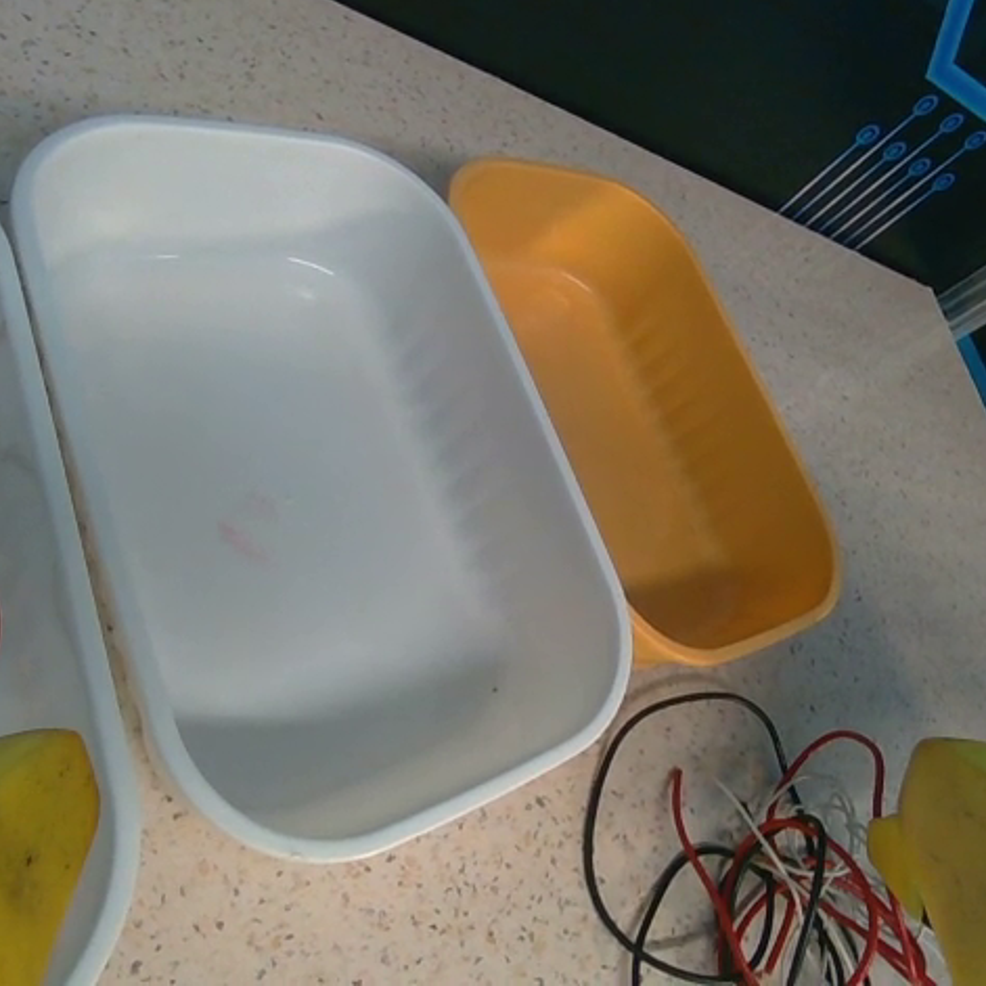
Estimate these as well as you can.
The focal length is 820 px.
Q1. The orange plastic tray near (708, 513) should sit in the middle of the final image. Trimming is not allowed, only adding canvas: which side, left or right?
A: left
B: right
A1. B

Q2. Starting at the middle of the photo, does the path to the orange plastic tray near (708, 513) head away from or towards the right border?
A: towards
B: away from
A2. A

